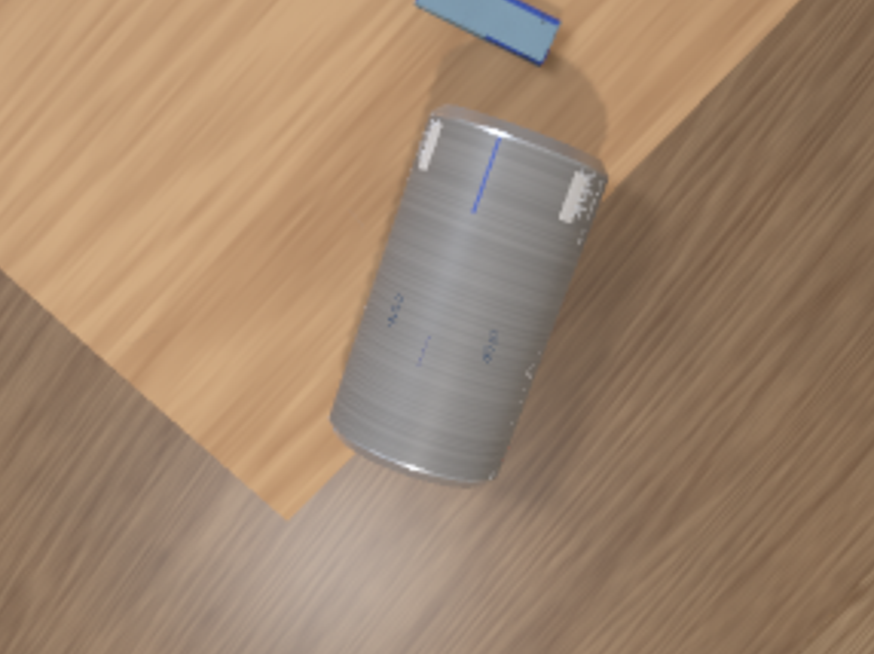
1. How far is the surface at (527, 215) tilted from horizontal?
12°
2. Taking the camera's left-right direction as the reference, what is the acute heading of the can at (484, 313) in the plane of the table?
71°
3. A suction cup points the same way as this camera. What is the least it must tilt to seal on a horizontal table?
8°
